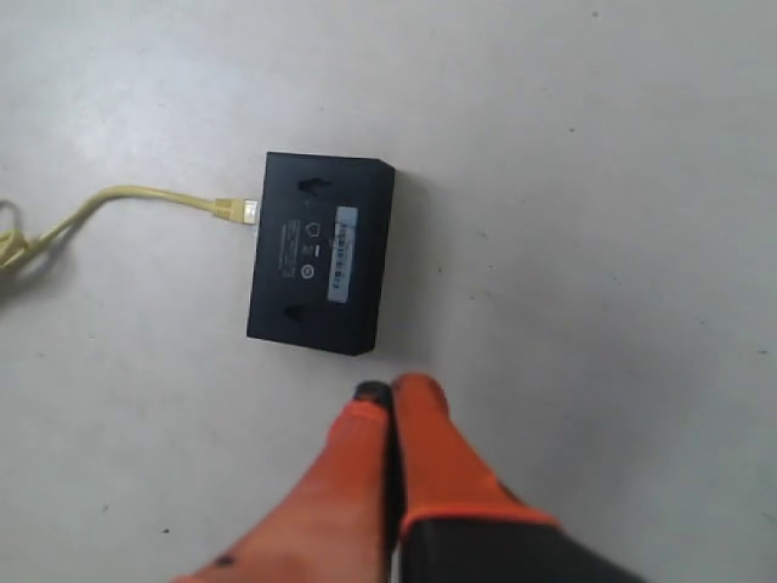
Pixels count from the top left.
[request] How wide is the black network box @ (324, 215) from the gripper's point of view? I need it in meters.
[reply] 0.057 meters
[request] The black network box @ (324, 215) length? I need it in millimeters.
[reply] 81 millimeters
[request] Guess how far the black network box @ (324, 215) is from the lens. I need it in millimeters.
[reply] 254 millimeters
